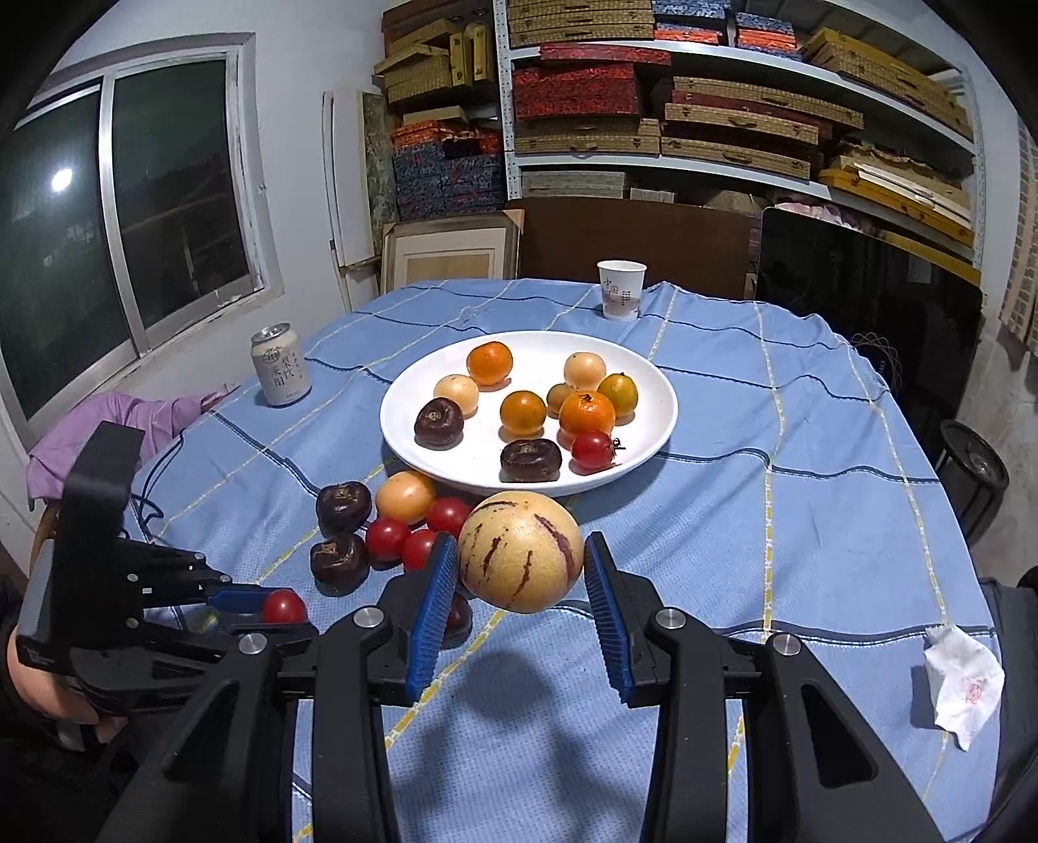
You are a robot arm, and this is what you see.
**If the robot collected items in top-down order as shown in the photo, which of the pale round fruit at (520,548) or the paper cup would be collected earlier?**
the paper cup

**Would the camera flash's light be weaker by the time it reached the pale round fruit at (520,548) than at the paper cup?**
no

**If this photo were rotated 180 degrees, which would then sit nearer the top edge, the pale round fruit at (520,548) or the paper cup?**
the pale round fruit

